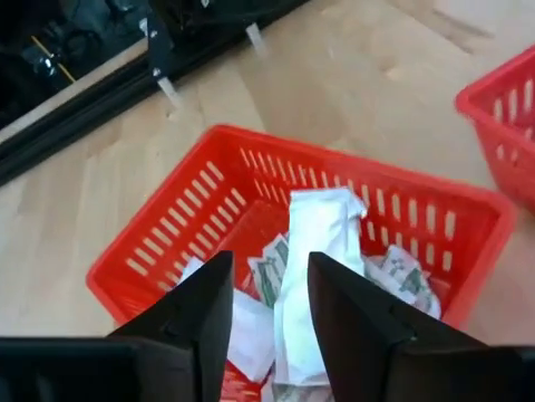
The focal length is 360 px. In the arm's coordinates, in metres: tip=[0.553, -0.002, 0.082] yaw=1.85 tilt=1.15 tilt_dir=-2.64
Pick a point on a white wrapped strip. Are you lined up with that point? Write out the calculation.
White wrapped strip: pixel (299, 307)
Where the gripper would land if lowered straight down: (343, 356)
Error right in the picture ≈ -0.009 m
Error up in the picture ≈ 0.014 m
Picture right, in the arm's axes = (cos(yaw), sin(yaw)) = (cos(1.85), sin(1.85)) = (-0.276, 0.961)
Picture up, in the arm's axes = (-sin(yaw), cos(yaw)) = (-0.961, -0.276)
Move = error right × picture right + error up × picture up = -0.009 × (-0.276, 0.961) + 0.014 × (-0.961, -0.276) = (-0.011, -0.013) m
New position = tip + move = (0.553, -0.002) + (-0.011, -0.013) = (0.542, -0.015) m
Length of the move = √((-0.011)² + (-0.013)²) = 0.017 m
Lined up (within 0.02 m)? 0.017 < 0.02, so yes
